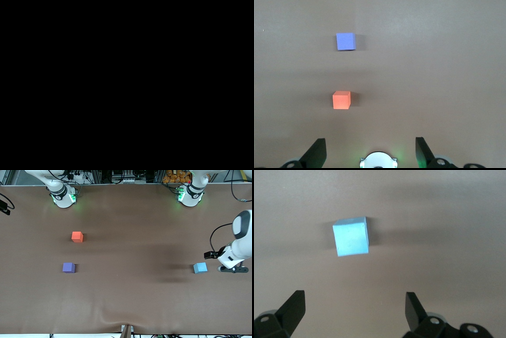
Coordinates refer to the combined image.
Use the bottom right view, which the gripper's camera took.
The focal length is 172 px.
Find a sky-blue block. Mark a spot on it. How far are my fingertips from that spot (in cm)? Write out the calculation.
Where the fingertips would meet: pixel (355, 301), depth: about 16.4 cm
Sky-blue block: pixel (351, 236), depth: about 31.5 cm
Ahead = object depth - fingertip depth = 31.5 - 16.4 = 15.1 cm
Right of the fingertips: about -1.8 cm
Down from the fingertips: about -6.3 cm
Distance = sqrt(ahead^2 + right^2 + down^2) = sqrt(15.1^2 + (-1.8)^2 + (-6.3)^2) = 16.5 cm
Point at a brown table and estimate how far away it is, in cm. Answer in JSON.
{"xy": [453, 182], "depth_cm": 33.9}
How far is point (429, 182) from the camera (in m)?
0.339
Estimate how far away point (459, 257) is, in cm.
38.4
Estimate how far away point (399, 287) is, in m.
0.408
